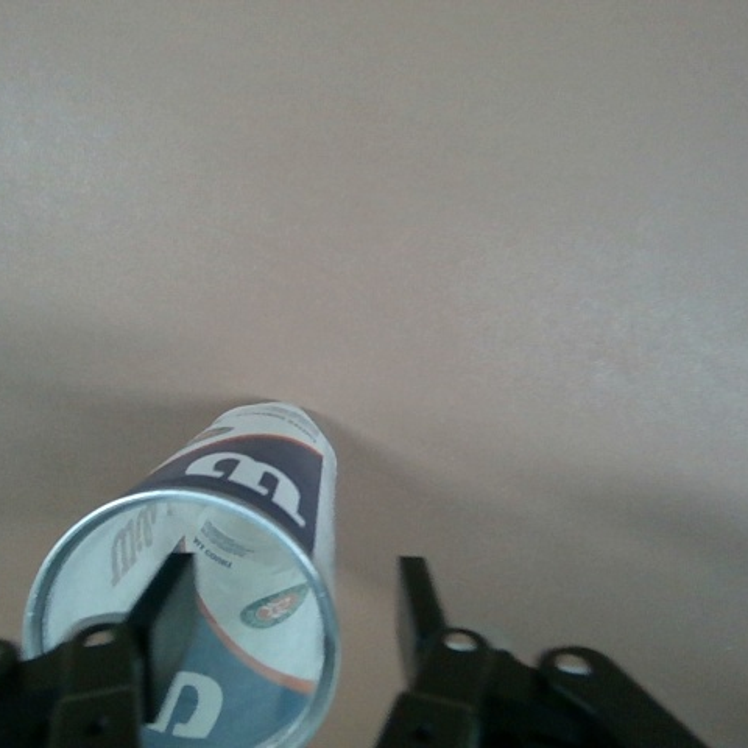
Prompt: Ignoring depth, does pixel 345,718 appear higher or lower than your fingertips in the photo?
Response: Lower.

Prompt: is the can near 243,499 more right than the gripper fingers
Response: No.

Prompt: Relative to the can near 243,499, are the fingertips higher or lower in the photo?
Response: Lower.

